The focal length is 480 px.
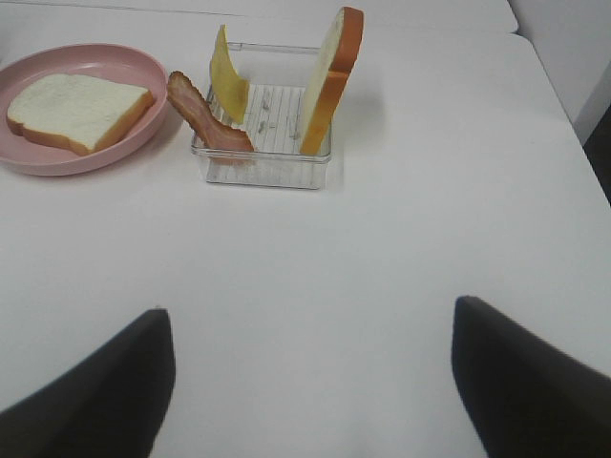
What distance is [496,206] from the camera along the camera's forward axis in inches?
18.32

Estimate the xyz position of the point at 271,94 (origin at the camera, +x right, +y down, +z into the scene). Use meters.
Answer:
(-0.041, -0.139, 0.572)

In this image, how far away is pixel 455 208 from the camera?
46.2cm

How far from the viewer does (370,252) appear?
42.6cm

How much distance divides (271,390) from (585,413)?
30.1 cm

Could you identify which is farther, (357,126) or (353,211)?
(357,126)

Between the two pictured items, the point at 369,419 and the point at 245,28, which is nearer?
the point at 369,419

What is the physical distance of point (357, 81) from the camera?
594mm

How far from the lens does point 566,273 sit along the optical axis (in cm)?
41.7

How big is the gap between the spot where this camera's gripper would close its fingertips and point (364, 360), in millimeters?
258

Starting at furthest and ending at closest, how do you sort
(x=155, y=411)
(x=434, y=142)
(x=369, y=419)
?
(x=434, y=142), (x=369, y=419), (x=155, y=411)

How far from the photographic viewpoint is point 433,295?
15.73 inches

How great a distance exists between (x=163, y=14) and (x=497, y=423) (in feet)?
2.315

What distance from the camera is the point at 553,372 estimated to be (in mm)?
82

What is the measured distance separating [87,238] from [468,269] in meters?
0.338

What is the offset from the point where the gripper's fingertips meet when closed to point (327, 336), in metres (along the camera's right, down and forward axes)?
(0.017, 0.066, 0.253)

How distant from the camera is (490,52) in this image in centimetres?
63.8

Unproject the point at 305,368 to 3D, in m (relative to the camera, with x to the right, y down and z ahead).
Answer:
(0.000, 0.117, 0.356)

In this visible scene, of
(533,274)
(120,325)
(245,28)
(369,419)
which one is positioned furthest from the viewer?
(245,28)

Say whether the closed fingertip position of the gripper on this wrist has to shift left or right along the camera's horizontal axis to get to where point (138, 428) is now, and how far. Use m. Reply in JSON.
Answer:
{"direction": "left", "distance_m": 0.034}

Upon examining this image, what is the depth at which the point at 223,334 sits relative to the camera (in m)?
0.372

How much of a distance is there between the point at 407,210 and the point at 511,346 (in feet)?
1.224

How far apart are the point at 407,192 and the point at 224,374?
0.245m

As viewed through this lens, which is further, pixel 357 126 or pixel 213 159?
pixel 357 126

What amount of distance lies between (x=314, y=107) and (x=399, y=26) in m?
0.301

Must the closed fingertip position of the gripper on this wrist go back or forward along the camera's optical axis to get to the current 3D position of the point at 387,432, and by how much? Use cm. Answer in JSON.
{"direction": "forward", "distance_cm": 20.8}

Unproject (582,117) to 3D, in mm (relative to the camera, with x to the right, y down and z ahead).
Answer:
(306, -104, 534)
